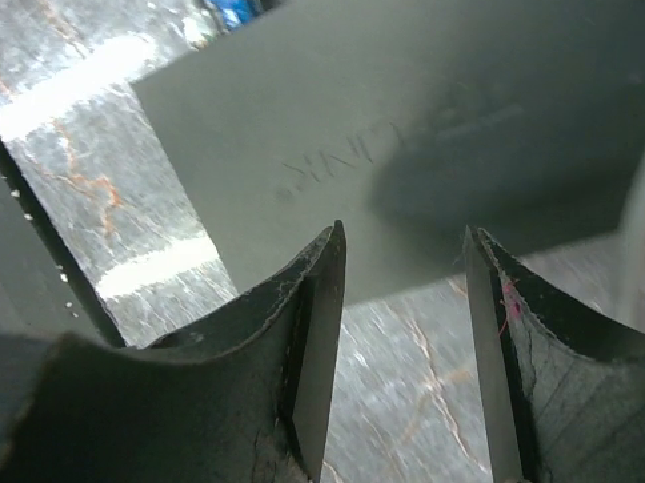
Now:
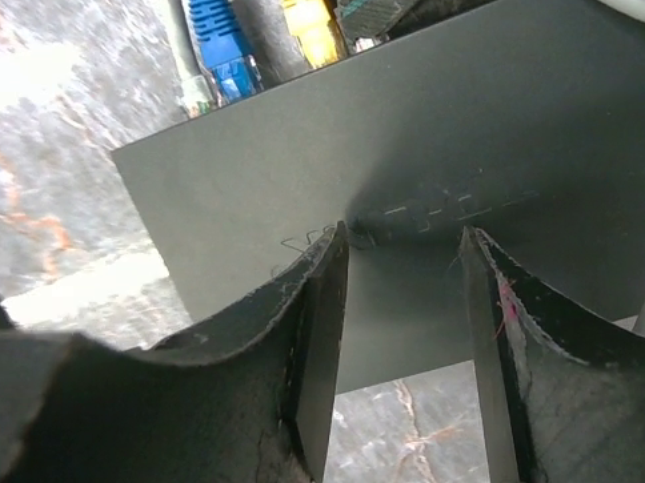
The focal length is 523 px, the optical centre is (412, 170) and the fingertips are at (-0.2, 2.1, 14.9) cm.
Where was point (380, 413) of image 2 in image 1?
[398, 354]
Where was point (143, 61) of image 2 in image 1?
[167, 31]
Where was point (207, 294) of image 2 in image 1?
[235, 236]
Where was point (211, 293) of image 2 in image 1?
[238, 234]
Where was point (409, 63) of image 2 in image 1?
out of view
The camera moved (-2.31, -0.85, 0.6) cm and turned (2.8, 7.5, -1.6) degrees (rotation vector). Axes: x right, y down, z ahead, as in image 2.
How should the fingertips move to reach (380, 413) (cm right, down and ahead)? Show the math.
Match in image 1: (398, 354)
Lens distortion: small
Without the rotation = (398, 354) rotated by (-2.8, -7.5, 1.6) degrees = (322, 384)
Disparity in x = 322 - 380 = -58 px
Pixels from centre = 322 - 412 = -90 px
Depth = (focal length × move right - pixels from centre × move ahead) / disparity = (523 × (-2.31) - (-90) × 0.6) / (-58) = (-1208.13 - (-54)) / (-58) = -1154.13 / (-58) = 19.9 cm
Right of the camera = (x - centre x) × depth / focal length = (380 - 412) × 19.9 / 523 = -1.2 cm
Down from the camera = (y - centre y) × depth / focal length = (413 - 170) × 19.9 / 523 = 9.2 cm
From the fingertips = (right, down, depth) - fingertips = (-1.2, 9.2, 19.9) - (-0.2, 2.1, 14.9) = (-1.0, 7.1, 5.0) cm
Would the fingertips close on that exact spot? no
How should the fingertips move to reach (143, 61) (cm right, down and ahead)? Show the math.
Match in image 1: (167, 31)
Lens distortion: small
Without the rotation = (167, 31) rotated by (-2.8, -7.5, 1.6) degrees = (85, 41)
Disparity in x = 85 - 143 = -58 px
Pixels from centre = 85 - 412 = -327 px
Depth = (focal length × move right - pixels from centre × move ahead) / disparity = (523 × (-2.31) - (-327) × 0.6) / (-58) = (-1208.13 - (-196.2)) / (-58) = -1011.93 / (-58) = 17.4 cm
Right of the camera = (x - centre x) × depth / focal length = (143 - 412) × 17.4 / 523 = -8.9 cm
Down from the camera = (y - centre y) × depth / focal length = (61 - 170) × 17.4 / 523 = -3.6 cm
From the fingertips = (right, down, depth) - fingertips = (-8.9, -3.6, 17.4) - (-0.2, 2.1, 14.9) = (-8.7, -5.7, 2.5) cm
Would the fingertips close on that exact spot? no
